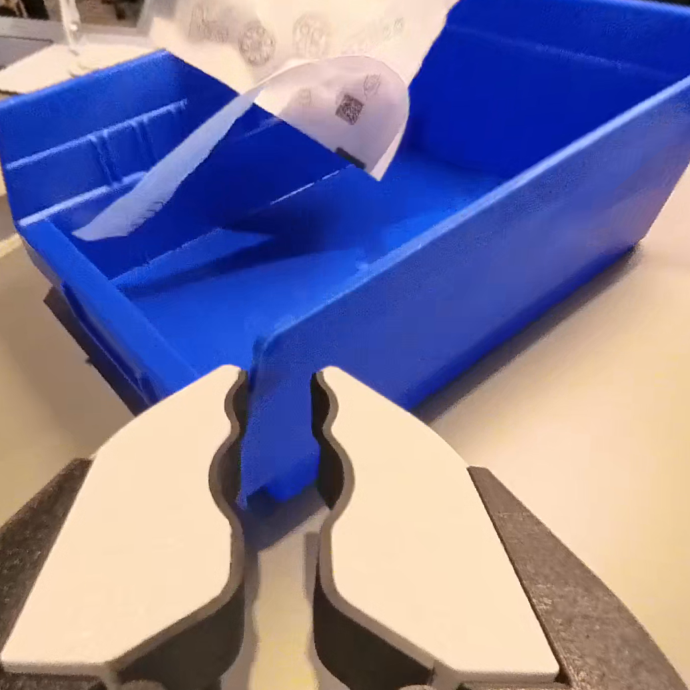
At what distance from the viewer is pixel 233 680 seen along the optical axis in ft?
0.528

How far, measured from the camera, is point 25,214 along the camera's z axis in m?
0.267

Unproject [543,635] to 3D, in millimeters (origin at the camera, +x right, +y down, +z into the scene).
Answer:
(25, 37, 67)

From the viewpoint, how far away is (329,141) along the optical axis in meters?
0.302

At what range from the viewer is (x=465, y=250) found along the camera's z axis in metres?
0.179

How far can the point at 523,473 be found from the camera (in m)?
0.224

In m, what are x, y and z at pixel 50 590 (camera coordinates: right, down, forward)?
(-0.039, 0.033, 0.063)

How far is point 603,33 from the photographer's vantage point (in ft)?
1.045

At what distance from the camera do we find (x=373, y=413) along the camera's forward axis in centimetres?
11.0

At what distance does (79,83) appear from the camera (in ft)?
0.860

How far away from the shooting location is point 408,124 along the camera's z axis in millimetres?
424
